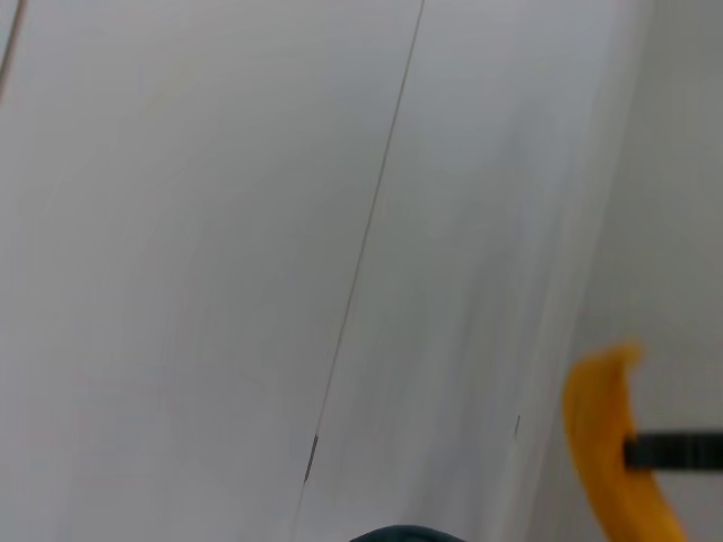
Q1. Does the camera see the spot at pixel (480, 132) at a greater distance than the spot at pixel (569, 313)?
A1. no

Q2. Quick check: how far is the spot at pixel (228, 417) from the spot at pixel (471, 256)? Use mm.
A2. 470 millimetres

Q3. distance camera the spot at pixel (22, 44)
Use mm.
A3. 322 millimetres

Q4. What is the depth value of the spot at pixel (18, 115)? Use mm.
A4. 327 millimetres

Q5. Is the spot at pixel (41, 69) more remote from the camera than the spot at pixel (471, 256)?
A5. no

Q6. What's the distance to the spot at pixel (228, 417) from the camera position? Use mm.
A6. 511 millimetres

